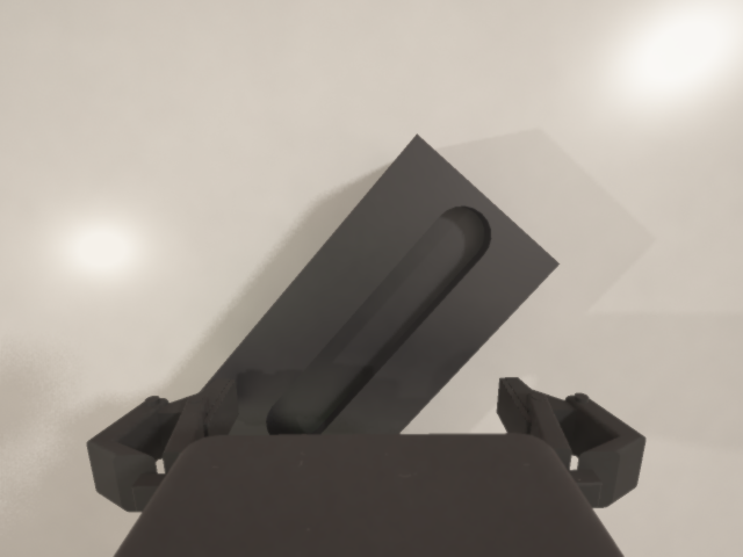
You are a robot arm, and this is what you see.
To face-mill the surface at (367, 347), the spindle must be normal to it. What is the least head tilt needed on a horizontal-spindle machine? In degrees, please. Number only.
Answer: 90
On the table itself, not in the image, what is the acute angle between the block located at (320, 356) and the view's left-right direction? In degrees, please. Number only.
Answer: 49
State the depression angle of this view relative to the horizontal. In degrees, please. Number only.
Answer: 81
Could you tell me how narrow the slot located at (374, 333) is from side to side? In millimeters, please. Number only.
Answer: 23
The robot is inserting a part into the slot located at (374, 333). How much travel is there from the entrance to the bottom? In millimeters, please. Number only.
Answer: 10
